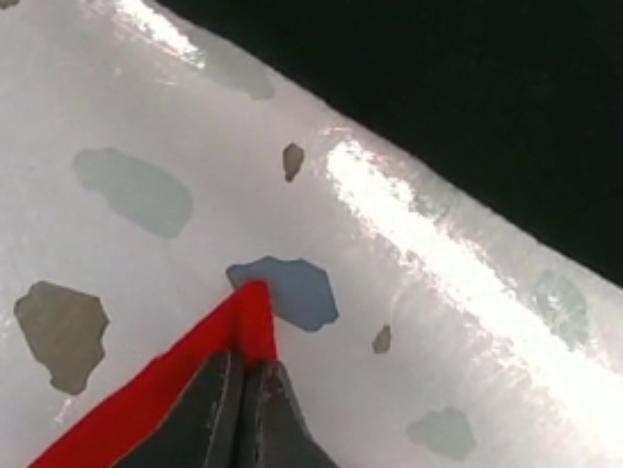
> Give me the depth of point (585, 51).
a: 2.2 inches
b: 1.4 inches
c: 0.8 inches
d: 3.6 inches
d: 3.6 inches
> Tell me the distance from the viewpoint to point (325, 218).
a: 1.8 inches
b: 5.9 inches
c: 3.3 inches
b: 5.9 inches
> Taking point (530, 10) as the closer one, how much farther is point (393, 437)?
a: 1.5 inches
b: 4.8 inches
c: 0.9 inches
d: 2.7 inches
d: 2.7 inches
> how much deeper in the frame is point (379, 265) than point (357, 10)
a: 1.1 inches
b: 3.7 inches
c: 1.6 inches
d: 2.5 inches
d: 2.5 inches
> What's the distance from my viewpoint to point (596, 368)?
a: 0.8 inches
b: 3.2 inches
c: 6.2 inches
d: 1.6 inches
c: 6.2 inches
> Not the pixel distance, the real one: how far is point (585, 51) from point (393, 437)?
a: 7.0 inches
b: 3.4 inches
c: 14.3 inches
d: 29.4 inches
b: 3.4 inches
